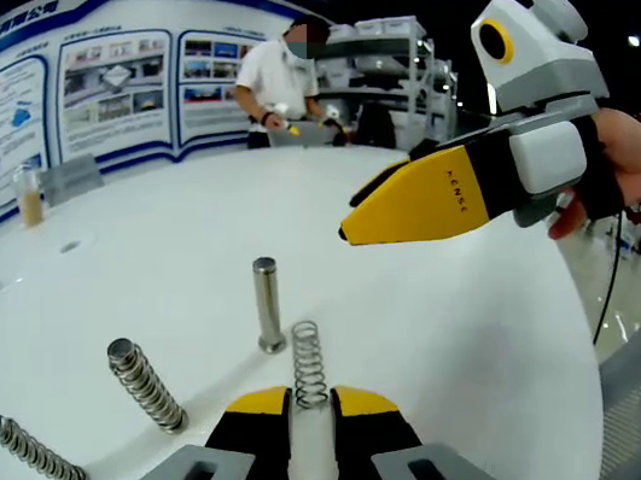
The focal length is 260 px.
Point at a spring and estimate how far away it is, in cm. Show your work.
Pixel: (309, 362)
Edges: (293, 366), (323, 364)
Span in pixels = sqrt((323 - 293)^2 + (366 - 364)^2) = 30 px
True span ≈ 1.7 cm
Depth = focal length * true span / span in pixels = 260 * 1.7 / 30 = 14.7 cm
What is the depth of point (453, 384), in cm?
12.0
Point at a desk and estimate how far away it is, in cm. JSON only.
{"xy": [458, 334], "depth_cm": 15.4}
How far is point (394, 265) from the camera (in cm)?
23.2
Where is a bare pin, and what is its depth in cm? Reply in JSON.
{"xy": [266, 305], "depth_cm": 12.8}
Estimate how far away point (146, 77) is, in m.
1.277
